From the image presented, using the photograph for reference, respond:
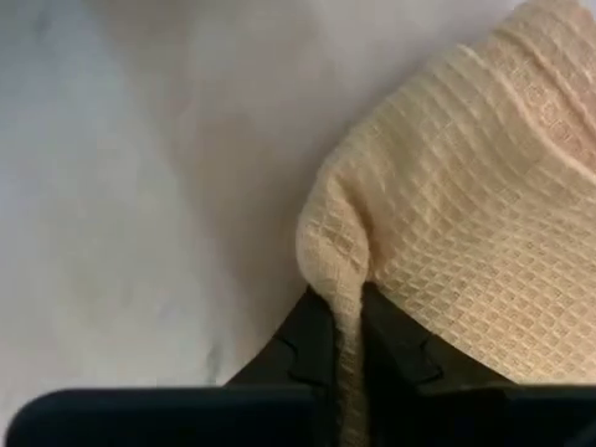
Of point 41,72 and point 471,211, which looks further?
point 471,211

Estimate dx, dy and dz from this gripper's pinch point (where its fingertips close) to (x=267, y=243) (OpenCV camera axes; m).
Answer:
(-0.017, -0.015, -0.015)

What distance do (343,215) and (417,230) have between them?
0.020 metres

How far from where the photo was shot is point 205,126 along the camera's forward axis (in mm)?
86

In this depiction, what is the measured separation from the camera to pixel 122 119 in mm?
84

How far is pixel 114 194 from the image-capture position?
0.087m

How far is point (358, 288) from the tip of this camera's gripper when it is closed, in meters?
0.015

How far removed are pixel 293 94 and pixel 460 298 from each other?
66 millimetres

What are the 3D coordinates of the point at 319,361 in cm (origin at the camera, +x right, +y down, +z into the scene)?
(0.4, 2.2, 6.4)

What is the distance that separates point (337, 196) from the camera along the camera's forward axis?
9.5cm

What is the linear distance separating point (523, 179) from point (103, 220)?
0.099m

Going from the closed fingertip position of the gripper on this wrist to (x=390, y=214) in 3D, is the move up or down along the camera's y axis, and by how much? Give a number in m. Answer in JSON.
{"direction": "up", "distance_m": 0.022}

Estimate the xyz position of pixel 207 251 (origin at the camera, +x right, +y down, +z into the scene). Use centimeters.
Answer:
(-2.1, 0.6, 9.3)

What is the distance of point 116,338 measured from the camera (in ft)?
0.310

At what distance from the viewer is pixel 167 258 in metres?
0.092

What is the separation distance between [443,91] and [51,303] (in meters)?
0.104

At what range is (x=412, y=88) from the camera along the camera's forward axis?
9.7 centimetres

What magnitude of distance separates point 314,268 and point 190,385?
0.144 feet

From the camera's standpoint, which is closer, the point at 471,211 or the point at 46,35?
the point at 46,35

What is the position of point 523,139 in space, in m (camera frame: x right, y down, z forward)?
(0.054, -0.020, 0.096)

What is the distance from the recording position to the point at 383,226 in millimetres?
99

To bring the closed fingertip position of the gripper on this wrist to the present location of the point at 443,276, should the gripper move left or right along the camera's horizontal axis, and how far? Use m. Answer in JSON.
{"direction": "right", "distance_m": 0.027}

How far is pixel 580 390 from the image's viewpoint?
35mm

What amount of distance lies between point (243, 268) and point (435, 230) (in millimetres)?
48
